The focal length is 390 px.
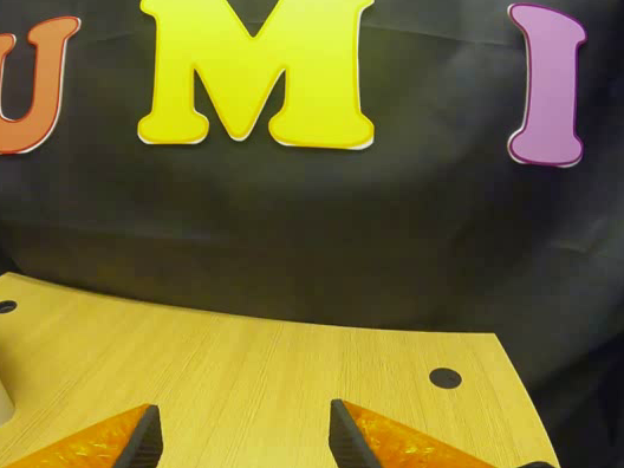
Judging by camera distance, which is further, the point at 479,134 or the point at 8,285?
the point at 8,285

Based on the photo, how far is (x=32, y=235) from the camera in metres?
0.572

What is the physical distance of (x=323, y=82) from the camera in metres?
0.456

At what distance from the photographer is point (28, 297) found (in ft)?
1.908

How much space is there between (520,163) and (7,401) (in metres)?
0.779

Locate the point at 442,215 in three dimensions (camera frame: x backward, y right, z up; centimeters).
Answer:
(-52.1, 18.9, 3.0)

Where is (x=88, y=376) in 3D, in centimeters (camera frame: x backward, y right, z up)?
(-42.6, -30.6, -23.0)

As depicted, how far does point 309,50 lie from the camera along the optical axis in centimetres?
44.1

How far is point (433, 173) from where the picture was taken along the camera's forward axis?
0.491 m

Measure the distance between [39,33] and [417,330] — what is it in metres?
0.891

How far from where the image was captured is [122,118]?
0.490 meters

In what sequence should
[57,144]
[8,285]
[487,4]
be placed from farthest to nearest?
[8,285], [57,144], [487,4]

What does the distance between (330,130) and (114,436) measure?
45.6 cm

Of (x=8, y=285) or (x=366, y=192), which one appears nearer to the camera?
(x=366, y=192)

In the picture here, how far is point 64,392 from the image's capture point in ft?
1.253

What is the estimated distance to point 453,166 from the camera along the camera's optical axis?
1.593 feet

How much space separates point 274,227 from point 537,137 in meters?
0.418

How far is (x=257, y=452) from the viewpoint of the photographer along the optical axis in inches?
14.33

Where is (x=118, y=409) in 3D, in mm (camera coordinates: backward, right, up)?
(-384, -236, -255)

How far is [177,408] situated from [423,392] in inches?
13.42

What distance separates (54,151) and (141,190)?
0.188 m

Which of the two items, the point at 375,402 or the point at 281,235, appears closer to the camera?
the point at 375,402

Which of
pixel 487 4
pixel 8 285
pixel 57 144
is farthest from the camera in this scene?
pixel 8 285
